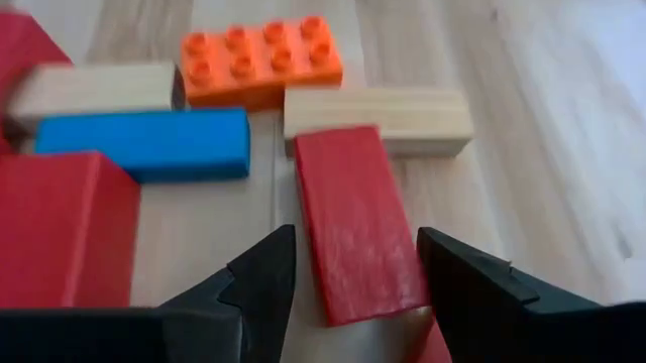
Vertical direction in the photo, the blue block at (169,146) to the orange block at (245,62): up.
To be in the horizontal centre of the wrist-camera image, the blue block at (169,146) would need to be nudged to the right.
